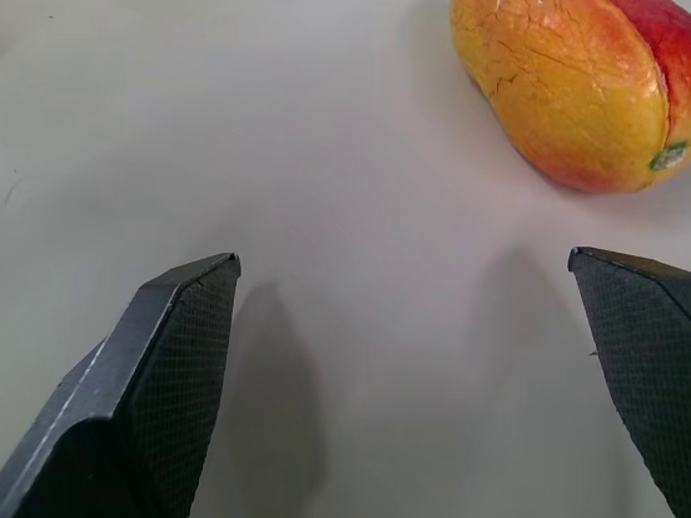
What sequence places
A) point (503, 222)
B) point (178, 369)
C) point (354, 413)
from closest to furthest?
point (178, 369)
point (354, 413)
point (503, 222)

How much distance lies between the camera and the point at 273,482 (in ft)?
0.290

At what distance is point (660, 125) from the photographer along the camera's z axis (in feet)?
0.353

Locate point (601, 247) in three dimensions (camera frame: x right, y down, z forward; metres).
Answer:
(0.068, -0.003, 0.128)

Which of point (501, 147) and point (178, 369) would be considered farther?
point (501, 147)

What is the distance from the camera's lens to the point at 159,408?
6.5cm

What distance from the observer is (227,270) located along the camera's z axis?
92 millimetres

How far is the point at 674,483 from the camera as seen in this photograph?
6.8 cm

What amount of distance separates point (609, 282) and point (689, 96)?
0.055 m

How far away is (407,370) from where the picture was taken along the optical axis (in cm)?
10.3

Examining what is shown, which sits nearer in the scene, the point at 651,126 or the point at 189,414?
the point at 189,414

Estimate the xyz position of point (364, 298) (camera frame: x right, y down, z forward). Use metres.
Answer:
(0.005, 0.009, 0.115)

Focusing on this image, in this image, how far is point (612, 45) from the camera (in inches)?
4.38

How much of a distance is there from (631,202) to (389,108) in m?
0.081

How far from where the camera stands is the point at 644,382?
0.247ft

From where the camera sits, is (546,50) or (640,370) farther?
(546,50)

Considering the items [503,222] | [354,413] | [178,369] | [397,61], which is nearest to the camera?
[178,369]

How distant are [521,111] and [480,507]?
98 mm

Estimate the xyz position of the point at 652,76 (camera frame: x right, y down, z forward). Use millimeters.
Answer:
(69, -41, 106)

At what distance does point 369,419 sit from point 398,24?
0.547 feet

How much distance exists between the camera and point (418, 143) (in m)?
0.155

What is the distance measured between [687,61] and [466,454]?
9.8 cm
